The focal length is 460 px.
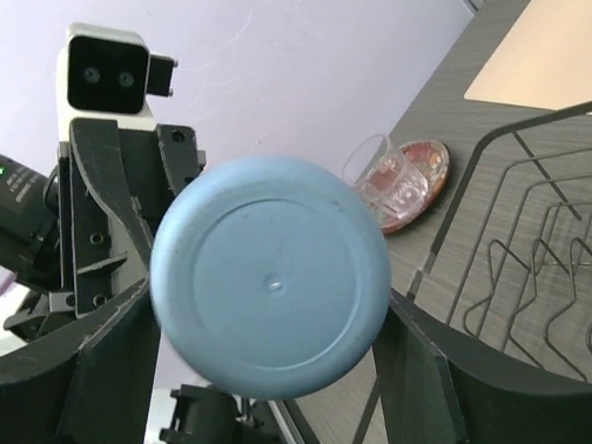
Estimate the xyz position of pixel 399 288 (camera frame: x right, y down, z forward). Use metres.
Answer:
(0.126, 0.081, 0.561)

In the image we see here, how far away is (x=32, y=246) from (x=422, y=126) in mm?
607

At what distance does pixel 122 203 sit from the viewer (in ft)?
0.649

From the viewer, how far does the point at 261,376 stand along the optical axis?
0.341 feet

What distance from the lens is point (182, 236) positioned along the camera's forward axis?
10.1 cm

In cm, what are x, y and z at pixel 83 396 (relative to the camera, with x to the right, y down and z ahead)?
(-3.8, 3.1, 8.0)

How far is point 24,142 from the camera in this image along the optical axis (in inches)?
25.50

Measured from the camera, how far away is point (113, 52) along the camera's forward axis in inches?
9.66

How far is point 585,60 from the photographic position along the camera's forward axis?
0.531 meters

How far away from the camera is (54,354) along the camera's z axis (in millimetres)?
83

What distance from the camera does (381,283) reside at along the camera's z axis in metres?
0.108

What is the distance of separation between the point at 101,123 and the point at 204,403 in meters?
0.362

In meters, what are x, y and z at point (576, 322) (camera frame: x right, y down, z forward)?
(0.227, 0.082, 0.376)

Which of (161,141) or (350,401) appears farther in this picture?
(350,401)

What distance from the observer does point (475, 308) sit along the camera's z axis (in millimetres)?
460

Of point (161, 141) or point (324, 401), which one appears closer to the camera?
point (161, 141)

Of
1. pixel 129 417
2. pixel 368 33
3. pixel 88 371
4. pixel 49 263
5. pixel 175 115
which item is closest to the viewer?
pixel 88 371

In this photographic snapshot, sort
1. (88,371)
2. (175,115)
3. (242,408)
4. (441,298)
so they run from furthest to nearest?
(175,115) > (242,408) > (441,298) > (88,371)

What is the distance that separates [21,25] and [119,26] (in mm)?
127

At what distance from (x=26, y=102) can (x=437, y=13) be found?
0.676 meters

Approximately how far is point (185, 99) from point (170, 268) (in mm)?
650

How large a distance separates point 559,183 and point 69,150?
1.473 feet

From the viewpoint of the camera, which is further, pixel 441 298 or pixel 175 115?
pixel 175 115
